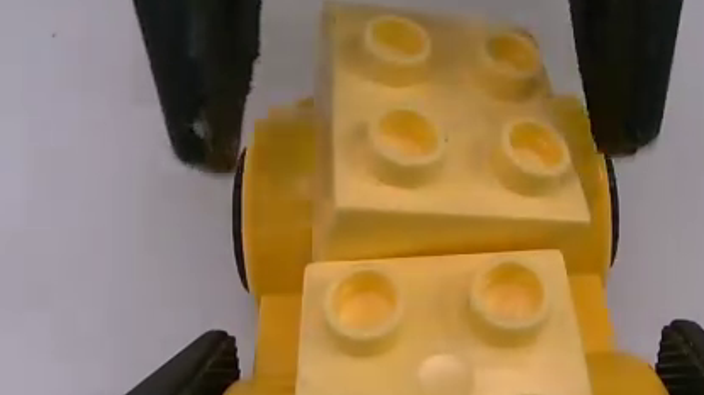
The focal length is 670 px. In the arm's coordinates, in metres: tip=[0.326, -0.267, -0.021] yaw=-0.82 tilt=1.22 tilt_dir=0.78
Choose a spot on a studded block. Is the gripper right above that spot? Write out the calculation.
Studded block: pixel (446, 378)
Going straight down, the gripper lands at: (448, 365)
Gap right in the image ~ 0.002 m
Gap up in the image ~ -0.011 m
Image right, in the arm's axes = (cos(yaw), sin(yaw)) = (cos(-0.82), sin(-0.82)) = (0.682, -0.731)
Image up, in the arm's axes = (-sin(yaw), cos(yaw)) = (0.731, 0.682)
Move = gap right * image right + gap up * image up = 0.002 * (0.682, -0.731) + (-0.011) * (0.731, 0.682) = (-0.007, -0.009) m
Target = tip + move = (0.326, -0.267) + (-0.007, -0.009) = (0.319, -0.276) m
Length of the move = sqrt((-0.007)**2 + (-0.009)**2) = 0.011 m
Lined up (within 0.02 m)? 0.011 < 0.02, so yes
